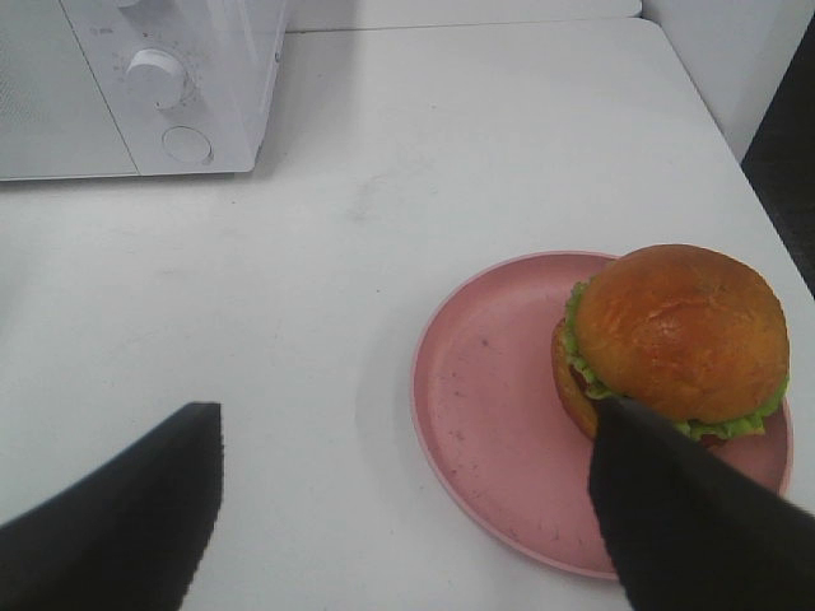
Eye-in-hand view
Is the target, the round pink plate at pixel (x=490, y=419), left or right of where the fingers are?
For the round pink plate at pixel (x=490, y=419), it's right.
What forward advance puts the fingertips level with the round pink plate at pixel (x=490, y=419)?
About 0.218 m, forward only.
